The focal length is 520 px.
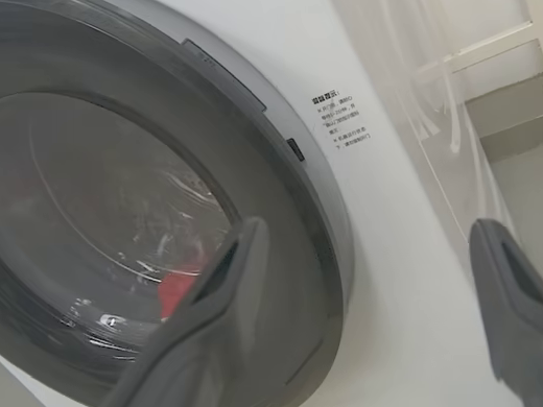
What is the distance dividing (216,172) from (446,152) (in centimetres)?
25.5

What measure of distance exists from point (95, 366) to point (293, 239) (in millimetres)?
332

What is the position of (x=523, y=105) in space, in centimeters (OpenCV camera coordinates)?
(61.5, -24.1, 117.4)

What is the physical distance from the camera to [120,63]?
36.3 cm

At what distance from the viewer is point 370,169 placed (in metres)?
0.40

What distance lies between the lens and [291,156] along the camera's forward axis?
1.250 ft

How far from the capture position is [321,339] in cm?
44.3

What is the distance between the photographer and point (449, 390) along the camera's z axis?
50.0cm

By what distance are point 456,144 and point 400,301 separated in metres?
0.23

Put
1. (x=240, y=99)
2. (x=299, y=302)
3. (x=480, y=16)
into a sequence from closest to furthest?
(x=240, y=99) → (x=299, y=302) → (x=480, y=16)

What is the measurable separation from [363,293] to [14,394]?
1431 millimetres

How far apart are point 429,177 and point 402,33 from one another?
0.18 metres

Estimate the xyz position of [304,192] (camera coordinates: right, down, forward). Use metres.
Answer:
(0.024, -0.008, 0.371)

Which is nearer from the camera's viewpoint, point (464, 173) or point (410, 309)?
point (410, 309)

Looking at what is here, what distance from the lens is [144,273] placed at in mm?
663

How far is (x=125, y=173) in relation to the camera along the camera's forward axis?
1.888ft

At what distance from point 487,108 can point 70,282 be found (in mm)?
1071

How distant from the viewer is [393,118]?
377mm

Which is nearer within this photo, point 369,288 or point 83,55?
point 83,55

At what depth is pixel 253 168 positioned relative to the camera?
14.92 inches

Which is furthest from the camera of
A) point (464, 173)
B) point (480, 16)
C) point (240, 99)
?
point (480, 16)

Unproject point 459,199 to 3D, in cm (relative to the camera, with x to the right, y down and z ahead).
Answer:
(19.1, -0.4, 50.2)
